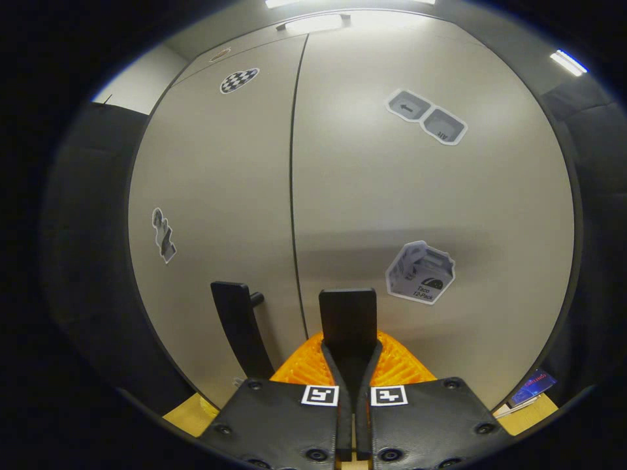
Query: Please report the distance between the lens and the spot at column 250, row 294.
Result: Roughly 15.3 centimetres.
Query: The spot at column 492, row 256 and the spot at column 434, row 224: distance?
Result: Looks like 5.4 centimetres.
Query: What's the spatial distance between the spot at column 405, row 92 and the spot at column 250, row 294?
Result: Roughly 21.4 centimetres.
Query: how much farther is the spot at column 203, row 337 compared to the spot at column 492, row 256
Result: The spot at column 203, row 337 is farther by 7.0 centimetres.
Query: Need depth of the spot at column 405, row 92 from the camera.
Result: Looks like 11.5 centimetres.
